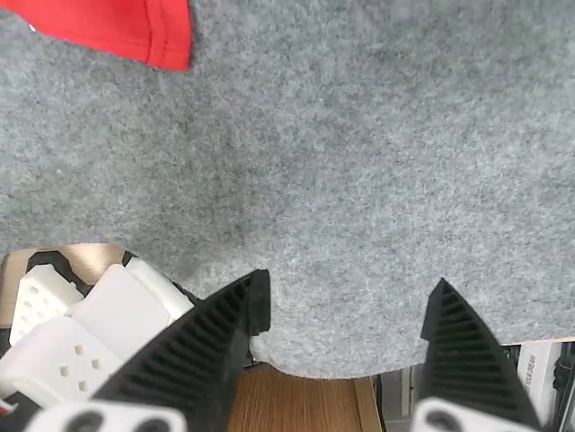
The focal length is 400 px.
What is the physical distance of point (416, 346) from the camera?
24.5 cm

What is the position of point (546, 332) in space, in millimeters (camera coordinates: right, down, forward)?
(150, 70, 244)

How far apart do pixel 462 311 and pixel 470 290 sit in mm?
139

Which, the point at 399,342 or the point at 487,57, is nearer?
the point at 487,57

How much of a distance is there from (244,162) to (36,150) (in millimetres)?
104

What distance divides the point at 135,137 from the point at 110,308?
8.7 cm

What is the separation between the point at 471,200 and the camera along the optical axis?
0.688 ft

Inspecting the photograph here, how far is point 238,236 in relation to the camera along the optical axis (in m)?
0.219

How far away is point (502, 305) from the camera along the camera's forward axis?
23.6 centimetres

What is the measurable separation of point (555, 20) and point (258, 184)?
153 millimetres

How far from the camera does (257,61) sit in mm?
184

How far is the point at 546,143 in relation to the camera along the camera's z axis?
0.197 m

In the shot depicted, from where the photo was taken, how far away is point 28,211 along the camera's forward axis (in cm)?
21.7

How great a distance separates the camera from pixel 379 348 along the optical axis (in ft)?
0.804

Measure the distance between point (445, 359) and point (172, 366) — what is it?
0.197 feet

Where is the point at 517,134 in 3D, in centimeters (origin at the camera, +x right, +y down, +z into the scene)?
(10.6, -3.9, 19.6)

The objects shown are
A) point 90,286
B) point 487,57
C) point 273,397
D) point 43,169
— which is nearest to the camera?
point 487,57

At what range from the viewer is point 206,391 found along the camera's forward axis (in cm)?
8.5

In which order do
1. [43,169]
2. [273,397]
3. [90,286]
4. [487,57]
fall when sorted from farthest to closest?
[273,397], [90,286], [43,169], [487,57]

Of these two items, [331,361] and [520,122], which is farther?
[331,361]

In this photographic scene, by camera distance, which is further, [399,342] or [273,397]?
[273,397]

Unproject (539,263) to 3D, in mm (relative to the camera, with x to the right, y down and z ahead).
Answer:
(134, 26, 224)

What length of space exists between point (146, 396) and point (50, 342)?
0.418 feet
